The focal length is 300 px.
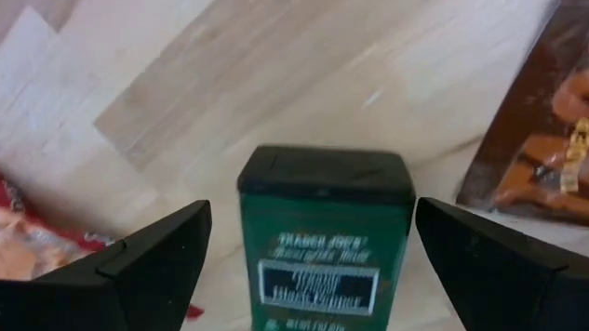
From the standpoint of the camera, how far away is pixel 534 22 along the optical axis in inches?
3.60

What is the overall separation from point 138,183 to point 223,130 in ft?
0.179

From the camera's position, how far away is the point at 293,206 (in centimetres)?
9.8

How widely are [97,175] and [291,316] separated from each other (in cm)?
11.1

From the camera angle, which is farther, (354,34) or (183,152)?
(183,152)

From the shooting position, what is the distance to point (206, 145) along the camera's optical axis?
0.128m

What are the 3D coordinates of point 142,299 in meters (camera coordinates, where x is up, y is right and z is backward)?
(-0.030, -0.033, -0.066)

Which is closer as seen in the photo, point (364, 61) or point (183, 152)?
point (364, 61)

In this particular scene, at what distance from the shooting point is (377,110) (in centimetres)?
11.1

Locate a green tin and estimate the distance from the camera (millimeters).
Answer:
(324, 234), 102 millimeters

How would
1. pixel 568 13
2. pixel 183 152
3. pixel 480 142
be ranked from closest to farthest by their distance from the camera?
pixel 568 13 → pixel 480 142 → pixel 183 152

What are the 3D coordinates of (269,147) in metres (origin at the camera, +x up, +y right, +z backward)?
(0.007, -0.010, -0.122)

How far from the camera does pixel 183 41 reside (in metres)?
0.109

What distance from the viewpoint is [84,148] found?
0.137 metres

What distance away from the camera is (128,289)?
0.201 feet

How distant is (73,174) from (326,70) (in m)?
0.131

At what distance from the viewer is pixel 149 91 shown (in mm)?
120
